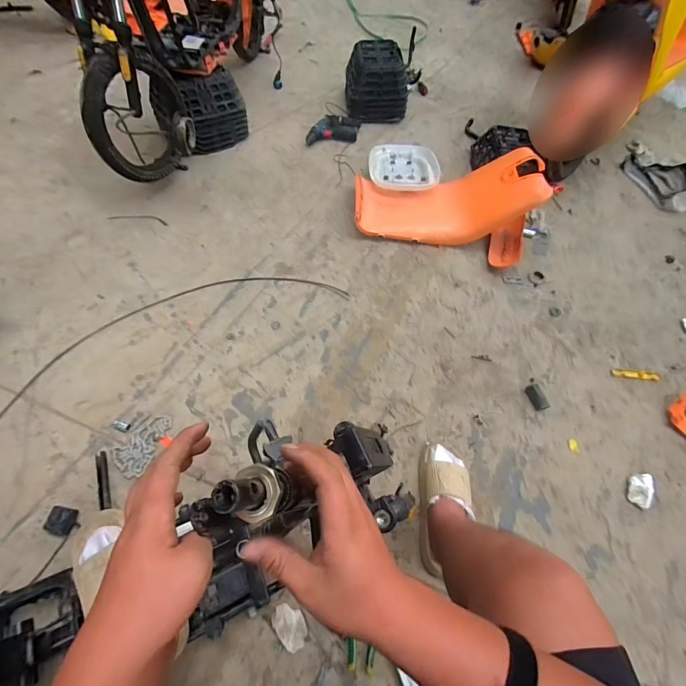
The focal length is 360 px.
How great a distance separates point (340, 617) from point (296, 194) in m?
1.35

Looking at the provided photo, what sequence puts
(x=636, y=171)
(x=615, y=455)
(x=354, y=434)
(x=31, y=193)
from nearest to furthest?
(x=354, y=434)
(x=615, y=455)
(x=31, y=193)
(x=636, y=171)

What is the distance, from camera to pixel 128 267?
1152mm

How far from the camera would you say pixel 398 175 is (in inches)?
52.45

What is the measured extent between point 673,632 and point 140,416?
1301 mm

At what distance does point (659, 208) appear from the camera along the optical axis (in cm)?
143.4

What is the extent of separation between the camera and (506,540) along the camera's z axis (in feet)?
1.46

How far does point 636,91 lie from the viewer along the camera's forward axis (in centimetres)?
122.0

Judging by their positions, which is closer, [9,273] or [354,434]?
[354,434]

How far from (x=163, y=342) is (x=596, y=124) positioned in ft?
5.35

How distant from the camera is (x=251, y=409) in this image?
3.104 feet

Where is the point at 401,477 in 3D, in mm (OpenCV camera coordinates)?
(143, 332, 887)

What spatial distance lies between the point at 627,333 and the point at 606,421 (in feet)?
1.12

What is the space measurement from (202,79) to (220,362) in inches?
43.14

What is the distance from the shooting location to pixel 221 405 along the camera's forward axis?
944 mm

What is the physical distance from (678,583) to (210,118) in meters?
1.98

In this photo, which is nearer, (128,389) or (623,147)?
(128,389)

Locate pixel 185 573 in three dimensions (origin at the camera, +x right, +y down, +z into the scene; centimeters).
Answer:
(-11.0, 16.1, 25.2)

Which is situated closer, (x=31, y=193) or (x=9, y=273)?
(x=9, y=273)

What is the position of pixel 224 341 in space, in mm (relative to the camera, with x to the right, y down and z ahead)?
(-343, -4, 1044)

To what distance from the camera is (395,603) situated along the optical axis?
0.911 ft

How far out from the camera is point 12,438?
0.86 meters

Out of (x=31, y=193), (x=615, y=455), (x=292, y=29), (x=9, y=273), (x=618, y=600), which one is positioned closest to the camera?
(x=618, y=600)
